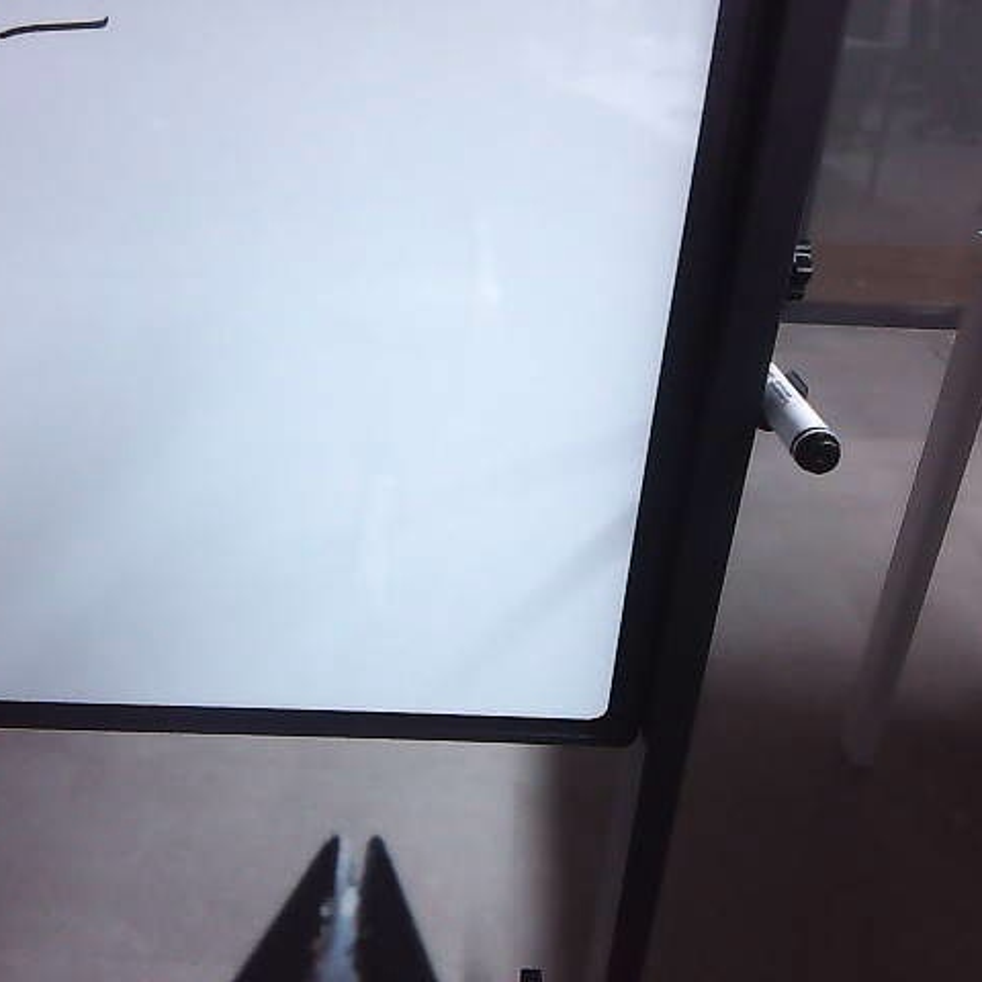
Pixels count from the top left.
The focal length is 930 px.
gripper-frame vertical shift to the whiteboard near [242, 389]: down by 82mm
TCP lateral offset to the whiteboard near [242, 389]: left by 79mm
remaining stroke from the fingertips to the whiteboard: 281mm
